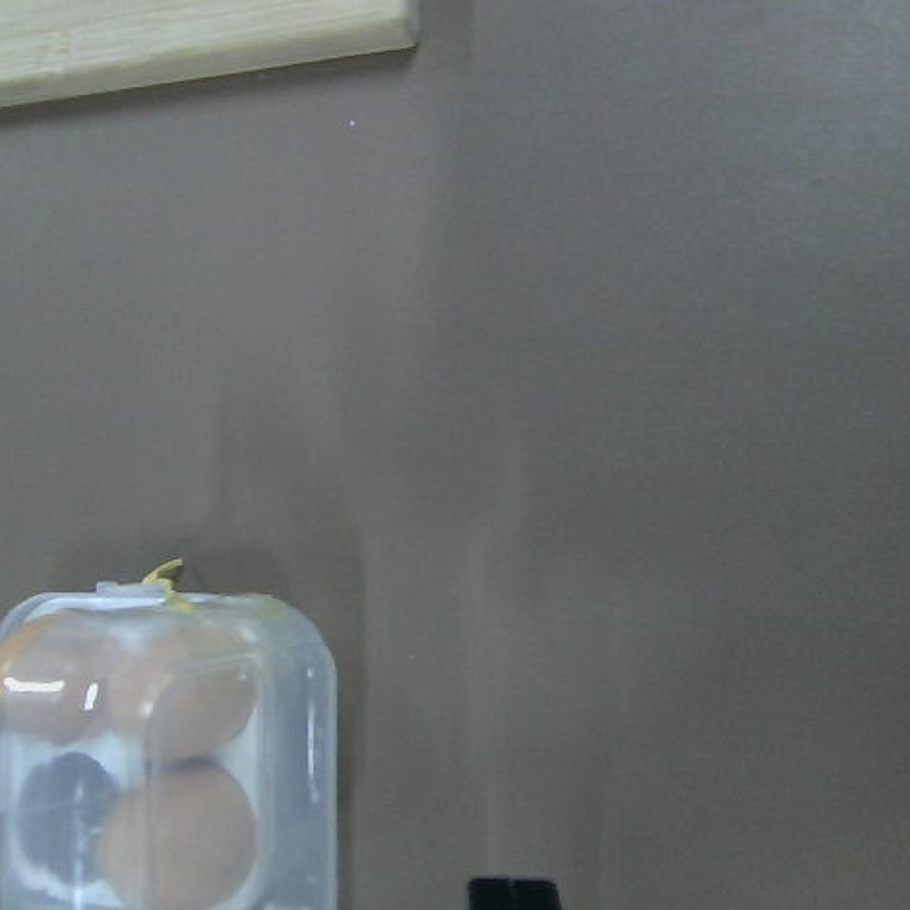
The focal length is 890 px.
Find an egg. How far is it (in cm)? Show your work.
Position in the image: (175, 847)
Endpoints: (99, 837), (256, 837)
Span in pixels = 256 - 99 = 157 px
Actual span: about 4.6 cm
Distance = focal length * actual span / span in pixels = 890 * 4.6 / 157 = 26.1 cm
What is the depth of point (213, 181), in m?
0.340
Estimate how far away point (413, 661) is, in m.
0.299
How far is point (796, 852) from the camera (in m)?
0.259
